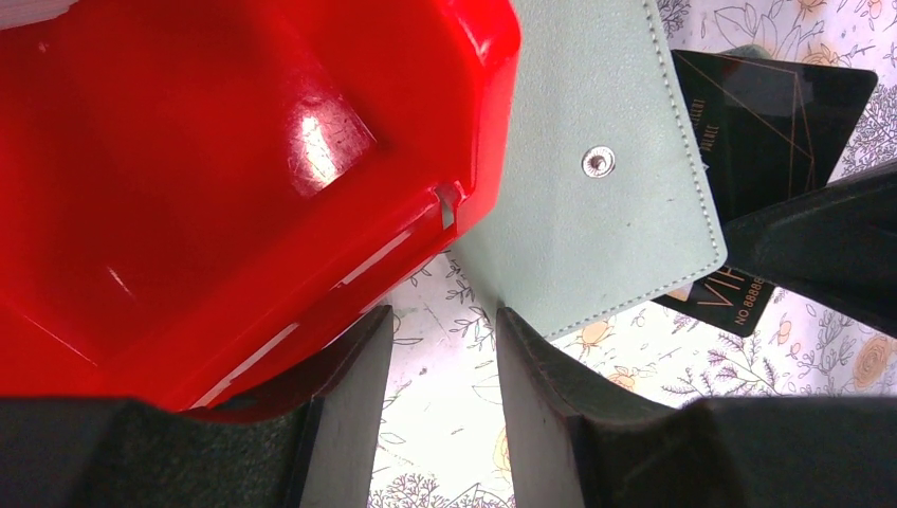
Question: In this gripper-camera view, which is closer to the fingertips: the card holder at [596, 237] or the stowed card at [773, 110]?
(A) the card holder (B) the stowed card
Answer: A

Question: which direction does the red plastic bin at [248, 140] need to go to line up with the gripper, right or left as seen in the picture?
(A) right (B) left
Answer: A

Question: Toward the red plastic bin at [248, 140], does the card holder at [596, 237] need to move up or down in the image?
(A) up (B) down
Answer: A

